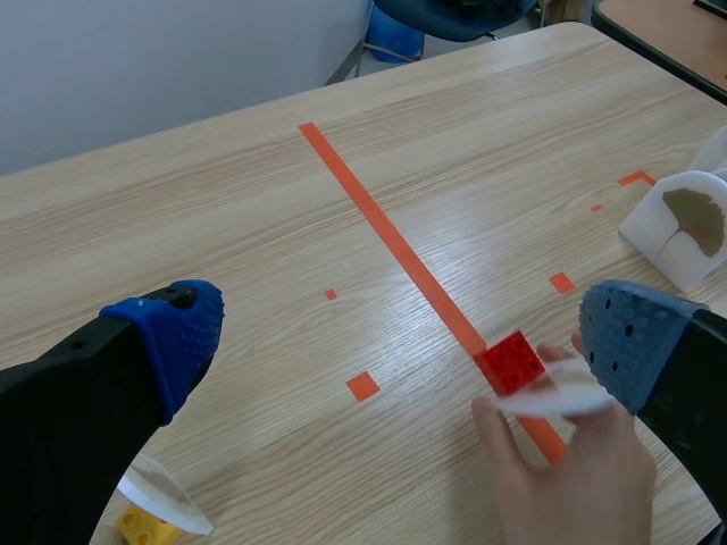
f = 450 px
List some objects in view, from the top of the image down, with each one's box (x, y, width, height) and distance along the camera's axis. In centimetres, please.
1. brown table: [592, 0, 135, 103], 70.8 cm
2. brown table: [0, 24, 727, 521], 34.5 cm
3. white plastic disc: [118, 453, 96, 82], 24.1 cm

